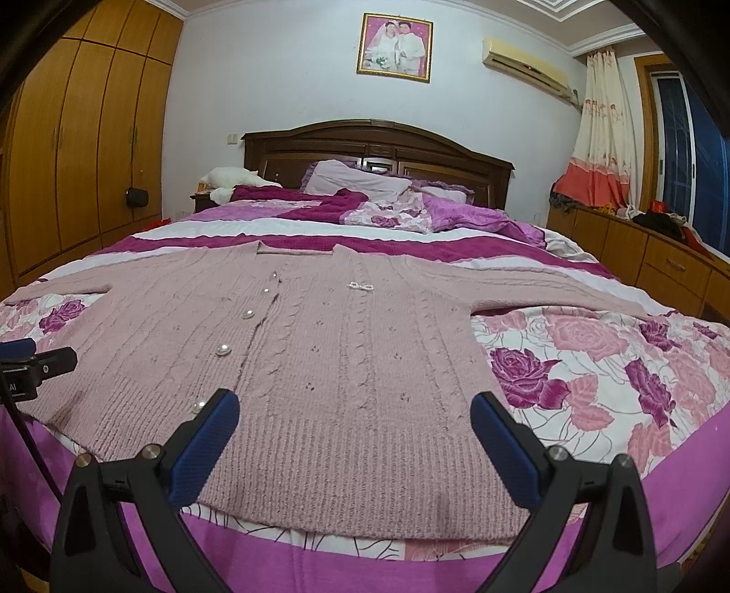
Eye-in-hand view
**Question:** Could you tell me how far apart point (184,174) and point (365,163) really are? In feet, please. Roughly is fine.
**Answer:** roughly 5 ft

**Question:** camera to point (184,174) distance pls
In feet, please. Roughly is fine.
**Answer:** roughly 6 ft

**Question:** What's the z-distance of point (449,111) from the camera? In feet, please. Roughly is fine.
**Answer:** roughly 5 ft

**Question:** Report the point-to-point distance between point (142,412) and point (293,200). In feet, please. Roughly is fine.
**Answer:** roughly 5 ft

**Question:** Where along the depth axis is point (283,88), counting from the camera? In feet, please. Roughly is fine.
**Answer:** roughly 5 ft

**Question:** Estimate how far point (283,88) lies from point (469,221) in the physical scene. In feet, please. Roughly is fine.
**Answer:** roughly 6 ft

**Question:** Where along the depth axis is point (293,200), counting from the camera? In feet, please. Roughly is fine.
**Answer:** roughly 5 ft

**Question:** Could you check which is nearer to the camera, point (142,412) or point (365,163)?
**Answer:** point (142,412)

